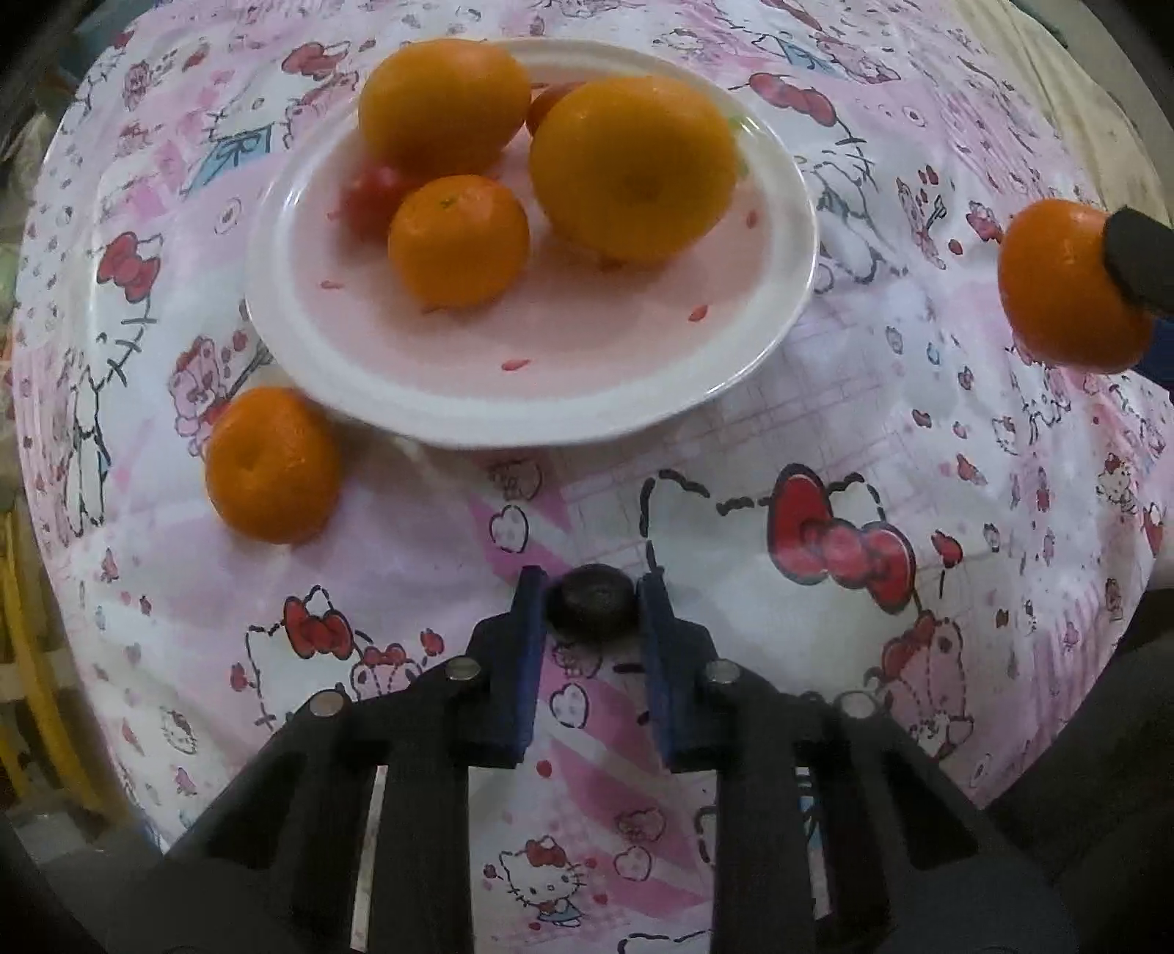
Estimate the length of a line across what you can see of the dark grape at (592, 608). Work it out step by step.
Actual span ≈ 2.2 cm
Endpoints: (592, 563), (592, 645)
Span in pixels = 645 − 563 = 82 px
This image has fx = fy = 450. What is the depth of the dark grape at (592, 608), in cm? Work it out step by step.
Distance = focal length × actual span ÷ span in pixels = 450 × 2.2 ÷ 82 = 12.1 cm
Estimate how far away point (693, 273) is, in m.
0.137
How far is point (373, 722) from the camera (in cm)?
6.5
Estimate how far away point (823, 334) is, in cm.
13.3
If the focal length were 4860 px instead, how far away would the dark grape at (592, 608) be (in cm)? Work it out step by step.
Distance = focal length × actual span ÷ span in pixels = 4860 × 2.2 ÷ 82 = 130.4 cm
